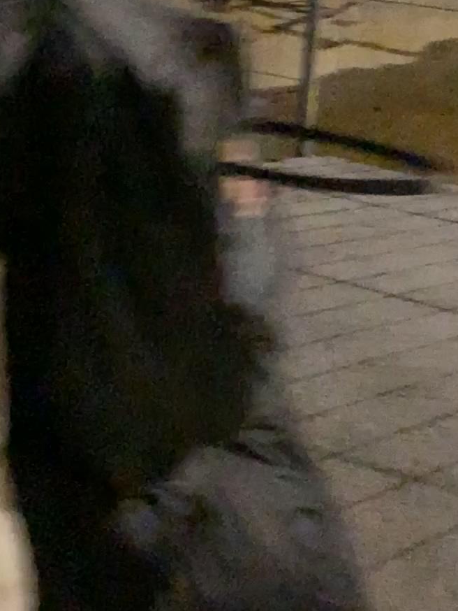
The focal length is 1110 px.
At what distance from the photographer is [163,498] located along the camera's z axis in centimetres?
93

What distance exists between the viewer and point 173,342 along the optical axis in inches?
33.9

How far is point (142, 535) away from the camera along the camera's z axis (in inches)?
36.2

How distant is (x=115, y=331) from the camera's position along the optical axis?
0.83m

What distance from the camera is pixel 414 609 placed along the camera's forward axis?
1.86m

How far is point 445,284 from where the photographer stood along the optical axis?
2796 mm

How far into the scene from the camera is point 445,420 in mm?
2313
